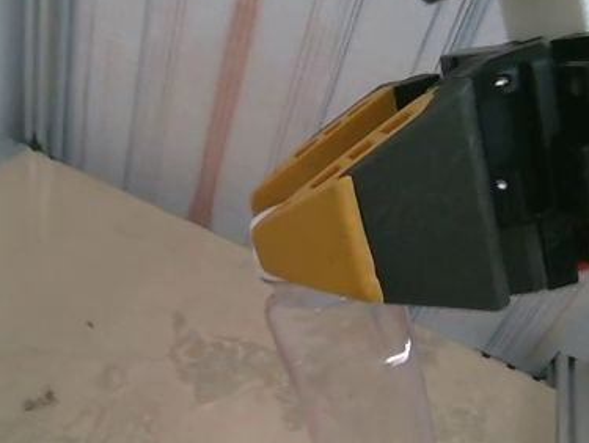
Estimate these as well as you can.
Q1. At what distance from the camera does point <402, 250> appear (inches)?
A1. 6.4 in.

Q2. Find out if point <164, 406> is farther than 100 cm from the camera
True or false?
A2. false

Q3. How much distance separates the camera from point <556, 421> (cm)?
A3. Approximately 63.9 cm.

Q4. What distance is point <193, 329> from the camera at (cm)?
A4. Estimated at 60.1 cm.

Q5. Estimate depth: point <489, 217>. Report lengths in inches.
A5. 6.4 in from the camera.

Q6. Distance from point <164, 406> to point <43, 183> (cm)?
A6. Just about 36.4 cm.

